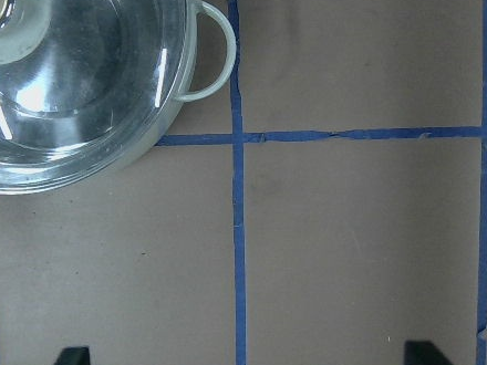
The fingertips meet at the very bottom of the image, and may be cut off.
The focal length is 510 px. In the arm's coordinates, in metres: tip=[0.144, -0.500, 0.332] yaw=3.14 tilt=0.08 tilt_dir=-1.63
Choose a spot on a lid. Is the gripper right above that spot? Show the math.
Lid: pixel (71, 71)
Spot straight below the gripper: (220, 224)
Gap right in the image ≈ -0.120 m
Gap up in the image ≈ 0.137 m
Image right, in the arm's axes = (cos(yaw), sin(yaw)) = (cos(3.14), sin(3.14)) = (-1.000, 0.002)
Image up, in the arm's axes = (-sin(yaw), cos(yaw)) = (-0.002, -1.000)
Move = gap right · image right + gap up · image up = -0.120 · (-1.000, 0.002) + 0.137 · (-0.002, -1.000) = (0.120, -0.137) m
Target = tip + move = (0.144, -0.500) + (0.120, -0.137) = (0.264, -0.637) m
Length of the move = √(0.120² + (-0.137)²) = 0.182 m
Lined up (within 0.02 m)? 0.182 ≥ 0.02, so no
